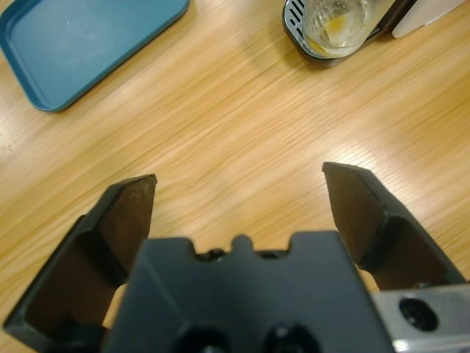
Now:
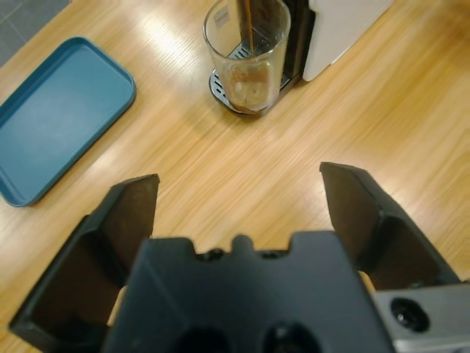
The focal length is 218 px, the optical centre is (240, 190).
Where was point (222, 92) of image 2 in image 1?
[296, 24]
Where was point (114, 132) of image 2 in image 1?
[157, 46]
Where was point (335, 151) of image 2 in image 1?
[401, 127]
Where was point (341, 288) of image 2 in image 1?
on the gripper
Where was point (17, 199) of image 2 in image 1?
[42, 103]
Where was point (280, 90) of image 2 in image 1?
[366, 39]
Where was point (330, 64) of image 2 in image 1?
[424, 25]
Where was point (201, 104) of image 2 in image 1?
[265, 33]
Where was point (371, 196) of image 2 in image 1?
on the gripper
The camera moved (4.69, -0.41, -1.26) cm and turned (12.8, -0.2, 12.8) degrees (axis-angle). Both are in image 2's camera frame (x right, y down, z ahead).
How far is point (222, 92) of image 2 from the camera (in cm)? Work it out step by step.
Match in image 1: (296, 24)
Lens distortion: small
With the camera's turn undone = (296, 24) rotated by (-12.8, 0.2, -12.8) degrees = (261, 83)
Shift in x = 261 − 222 = 39 px
Pixels from centre = 261 − 240 = 21 px
Depth = (focal length × move right − pixels from centre × move ahead) / shift = (218 × 4.69 − 21 × (-1.26)) / 39 = (1022.42 − (-26.46)) / 39 = 1048.88 / 39 = 26.9 cm
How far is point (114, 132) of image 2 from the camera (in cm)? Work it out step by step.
Match in image 1: (157, 46)
Lens distortion: small
With the camera's turn undone = (157, 46) rotated by (-12.8, 0.2, -12.8) degrees = (144, 126)
Shift in x = 144 − 114 = 30 px
Pixels from centre = 144 − 240 = -96 px
Depth = (focal length × move right − pixels from centre × move ahead) / shift = (218 × 4.69 − (-96) × (-1.26)) / 30 = (1022.42 − 120.96) / 30 = 901.46 / 30 = 30.0 cm
